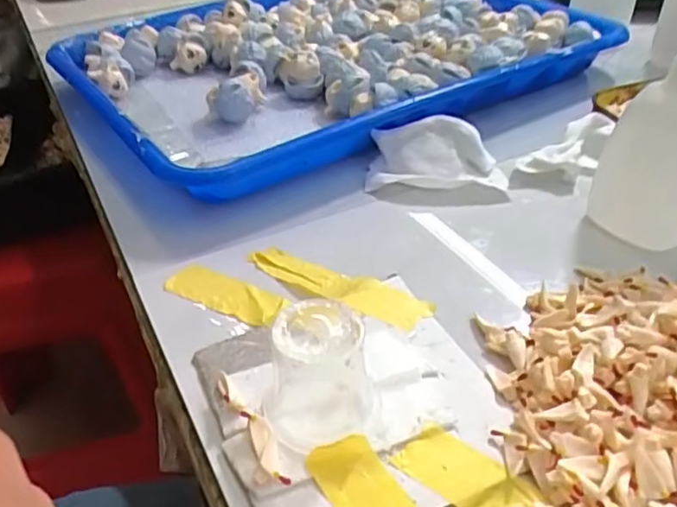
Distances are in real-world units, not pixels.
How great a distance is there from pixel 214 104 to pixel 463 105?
0.470ft

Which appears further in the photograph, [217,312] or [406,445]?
[217,312]

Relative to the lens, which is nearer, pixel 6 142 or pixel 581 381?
pixel 581 381

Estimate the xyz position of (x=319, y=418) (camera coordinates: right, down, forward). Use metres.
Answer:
(-0.006, 0.053, 0.189)

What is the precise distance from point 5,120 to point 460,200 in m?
0.815

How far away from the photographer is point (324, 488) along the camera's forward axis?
0.172 m

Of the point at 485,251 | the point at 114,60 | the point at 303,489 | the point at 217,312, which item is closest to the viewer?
the point at 303,489

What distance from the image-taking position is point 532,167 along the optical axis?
12.36 inches

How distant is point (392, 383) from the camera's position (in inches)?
7.87

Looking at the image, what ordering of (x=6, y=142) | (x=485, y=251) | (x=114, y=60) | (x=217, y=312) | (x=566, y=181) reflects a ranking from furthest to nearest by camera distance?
(x=6, y=142)
(x=114, y=60)
(x=485, y=251)
(x=566, y=181)
(x=217, y=312)

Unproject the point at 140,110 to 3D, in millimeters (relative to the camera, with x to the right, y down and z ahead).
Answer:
(-132, -95, 396)

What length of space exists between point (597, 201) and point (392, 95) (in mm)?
121

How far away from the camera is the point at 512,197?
300 mm

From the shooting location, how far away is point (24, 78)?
92.5 cm

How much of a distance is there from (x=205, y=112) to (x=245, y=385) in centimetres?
21.1

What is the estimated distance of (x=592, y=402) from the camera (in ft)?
0.612

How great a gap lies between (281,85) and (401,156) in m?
0.124

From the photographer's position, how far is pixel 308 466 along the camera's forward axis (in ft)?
0.577

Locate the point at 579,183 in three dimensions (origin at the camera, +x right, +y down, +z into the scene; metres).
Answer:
(0.120, -0.035, 0.311)

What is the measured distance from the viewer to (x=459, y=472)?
17.7 centimetres

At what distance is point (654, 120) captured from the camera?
24.9 cm

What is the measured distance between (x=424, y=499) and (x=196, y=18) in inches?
16.27
